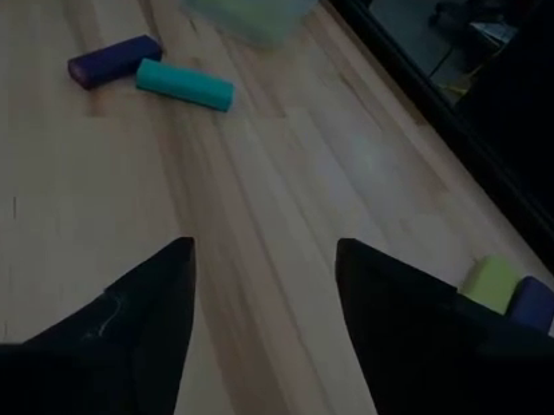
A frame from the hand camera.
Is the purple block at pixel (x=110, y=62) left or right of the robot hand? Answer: Left.
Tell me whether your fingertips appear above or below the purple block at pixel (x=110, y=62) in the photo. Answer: Below.
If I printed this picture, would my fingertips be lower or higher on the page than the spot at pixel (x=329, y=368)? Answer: Higher.
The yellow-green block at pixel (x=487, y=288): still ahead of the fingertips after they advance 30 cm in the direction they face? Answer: No.
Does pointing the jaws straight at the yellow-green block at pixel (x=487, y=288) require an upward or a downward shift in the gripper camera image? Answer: Down.
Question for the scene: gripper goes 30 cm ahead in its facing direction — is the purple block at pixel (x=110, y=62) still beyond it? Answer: No.
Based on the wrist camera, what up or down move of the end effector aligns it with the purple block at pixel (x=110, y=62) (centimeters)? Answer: 2.7 cm up.
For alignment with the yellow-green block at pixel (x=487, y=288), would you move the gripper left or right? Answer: Right.
